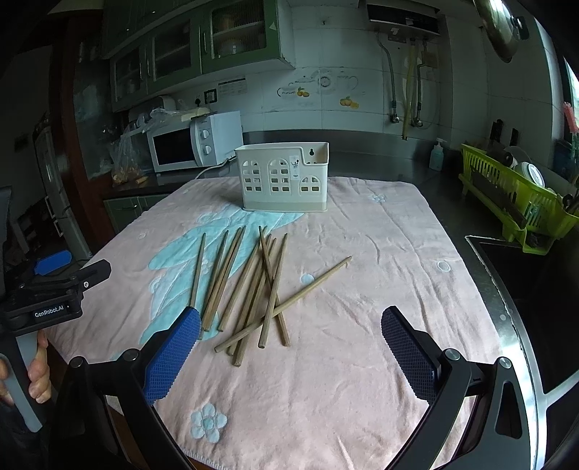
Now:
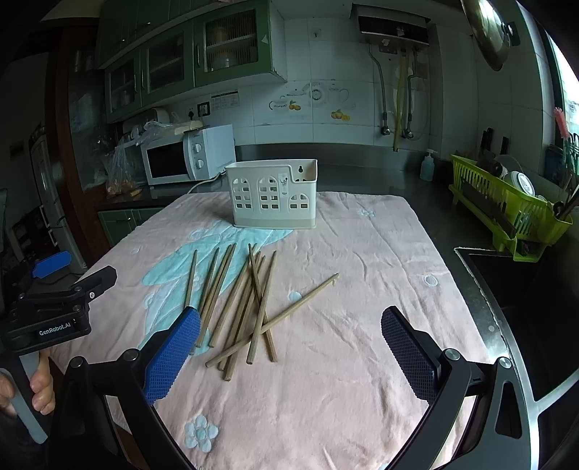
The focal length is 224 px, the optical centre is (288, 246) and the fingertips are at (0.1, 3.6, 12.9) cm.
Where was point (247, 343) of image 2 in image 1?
[259, 326]
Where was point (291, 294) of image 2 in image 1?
[303, 277]
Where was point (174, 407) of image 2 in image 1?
[181, 394]
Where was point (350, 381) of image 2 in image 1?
[365, 367]
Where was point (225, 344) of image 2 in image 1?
[235, 328]
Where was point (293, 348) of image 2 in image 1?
[307, 332]
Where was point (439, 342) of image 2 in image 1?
[453, 329]
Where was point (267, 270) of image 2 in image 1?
[278, 252]
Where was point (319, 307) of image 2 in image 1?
[332, 290]
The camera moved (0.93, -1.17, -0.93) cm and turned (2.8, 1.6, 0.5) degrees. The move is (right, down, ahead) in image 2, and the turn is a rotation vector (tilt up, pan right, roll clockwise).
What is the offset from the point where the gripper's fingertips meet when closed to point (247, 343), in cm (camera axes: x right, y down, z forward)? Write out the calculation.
Match in image 1: (259, 326)
Lens distortion: small
Corrected for the turn = (259, 326) rotated by (-2.8, -1.6, -0.5) degrees = (253, 339)
Disparity in x = 253 - 247 = 6 px, too small to triangulate
Depth ≈ 25.3 cm
Right of the camera ≈ -5.0 cm
Down from the camera ≈ 12.0 cm
Offset = (right, down, depth) - fingertips = (-5.0, 12.0, 25.3) - (0.1, 3.6, 12.9) = (-5.1, 8.4, 12.4) cm
Is that point where the fingertips would close? no
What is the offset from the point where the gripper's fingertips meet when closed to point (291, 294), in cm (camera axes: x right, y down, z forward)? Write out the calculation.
Match in image 1: (303, 277)
Lens distortion: small
Corrected for the turn = (303, 277) rotated by (-2.8, -1.6, -0.5) degrees = (297, 288)
Disparity in x = 297 - 291 = 6 px, too small to triangulate
Depth ≈ 32.6 cm
Right of the camera ≈ 0.4 cm
Down from the camera ≈ 7.2 cm
Offset = (right, down, depth) - fingertips = (0.4, 7.2, 32.6) - (0.1, 3.6, 12.9) = (0.3, 3.6, 19.7) cm
Is that point where the fingertips would close? no
